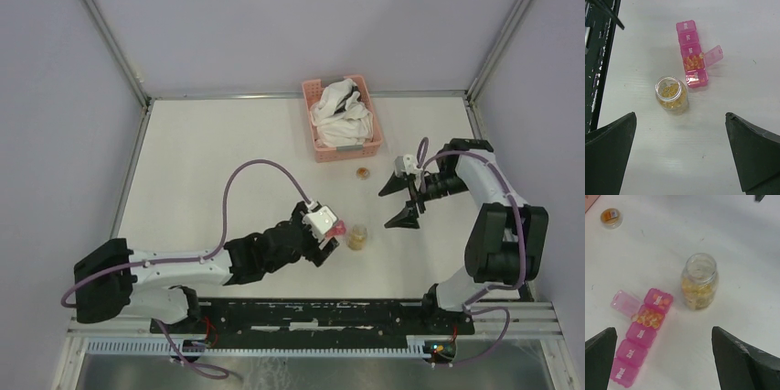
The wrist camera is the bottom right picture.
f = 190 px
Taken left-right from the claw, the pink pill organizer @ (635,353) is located 0.039 metres left.
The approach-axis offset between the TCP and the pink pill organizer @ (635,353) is 0.036 metres.
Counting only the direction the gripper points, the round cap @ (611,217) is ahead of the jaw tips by 0.276 metres.
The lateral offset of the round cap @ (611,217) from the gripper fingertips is 0.099 metres left.
